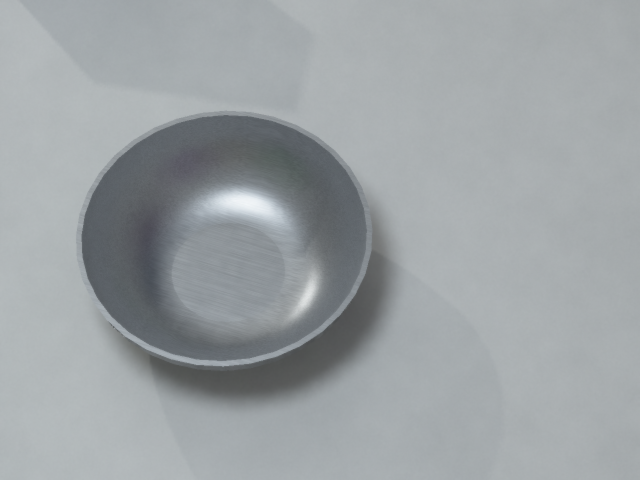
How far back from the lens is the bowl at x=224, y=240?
Depth: 0.935 meters.

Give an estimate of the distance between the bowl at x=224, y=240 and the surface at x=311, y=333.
Somewhere around 0.105 meters.

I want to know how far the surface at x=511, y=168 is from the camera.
Maybe 0.964 meters.

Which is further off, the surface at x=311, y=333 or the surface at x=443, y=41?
The surface at x=443, y=41, it's more distant.

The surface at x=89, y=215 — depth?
Depth: 0.899 meters.

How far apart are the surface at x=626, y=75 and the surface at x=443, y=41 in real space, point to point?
About 0.113 meters apart.

